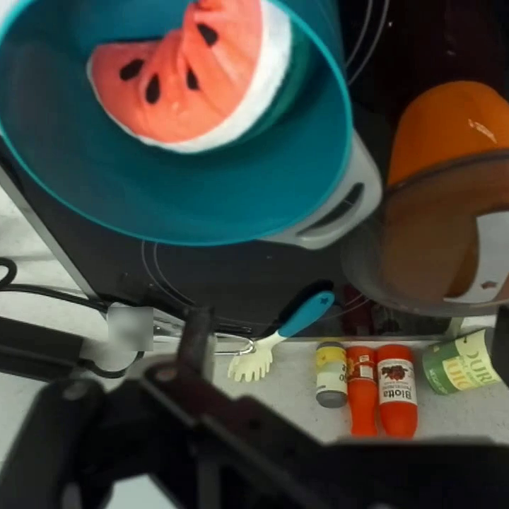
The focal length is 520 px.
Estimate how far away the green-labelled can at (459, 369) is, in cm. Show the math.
Physical span ≈ 4.2 cm
Opposite edges: (451, 339), (465, 390)
Apparent span = sqrt((465 - 451)^2 + (390 - 339)^2) = 53 px
Depth = focal length * physical span / apparent span = 520 * 4.2 / 53 = 41.2 cm
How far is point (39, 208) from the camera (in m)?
0.33
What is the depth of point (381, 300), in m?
0.24
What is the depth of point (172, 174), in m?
0.23
